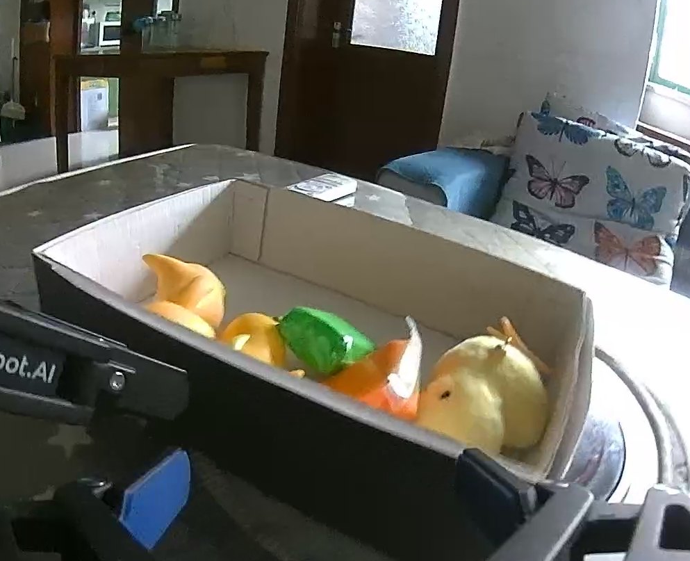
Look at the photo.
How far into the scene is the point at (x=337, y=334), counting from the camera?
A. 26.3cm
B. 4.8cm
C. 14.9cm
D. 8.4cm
A
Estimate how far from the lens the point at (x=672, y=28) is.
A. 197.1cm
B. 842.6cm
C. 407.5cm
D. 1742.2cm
A
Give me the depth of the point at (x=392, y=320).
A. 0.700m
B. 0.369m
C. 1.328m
B
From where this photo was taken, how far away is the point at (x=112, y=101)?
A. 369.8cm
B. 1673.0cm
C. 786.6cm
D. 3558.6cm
A
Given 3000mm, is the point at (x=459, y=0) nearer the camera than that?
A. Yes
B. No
A
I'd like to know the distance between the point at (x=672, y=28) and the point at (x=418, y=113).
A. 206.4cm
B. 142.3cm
B
